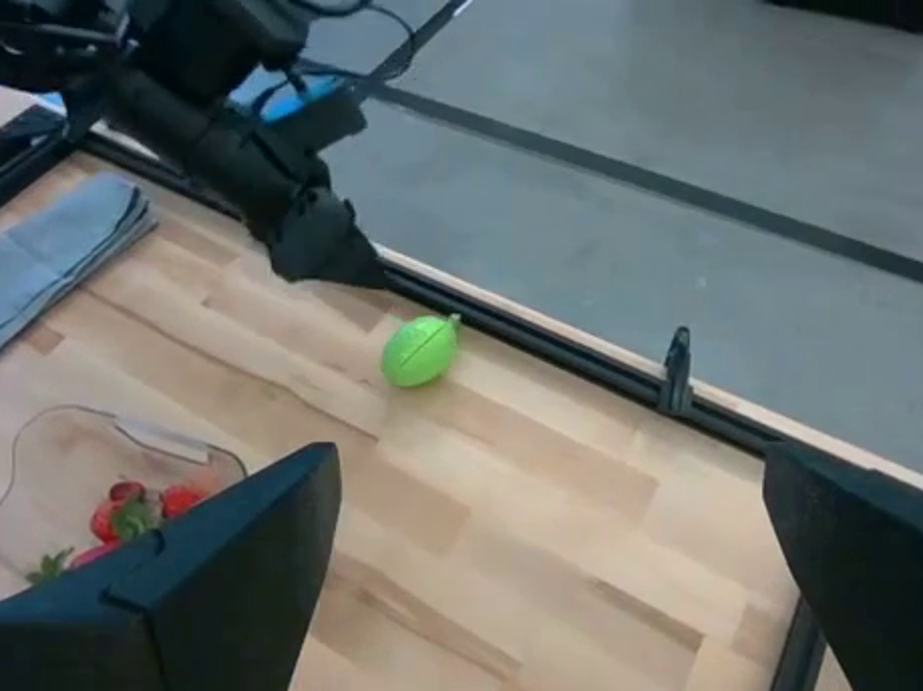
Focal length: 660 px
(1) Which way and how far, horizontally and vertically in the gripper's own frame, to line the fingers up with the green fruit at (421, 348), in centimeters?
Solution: Left 8.2 cm and down 12.1 cm
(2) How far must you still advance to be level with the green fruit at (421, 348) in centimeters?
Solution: 39.9 cm
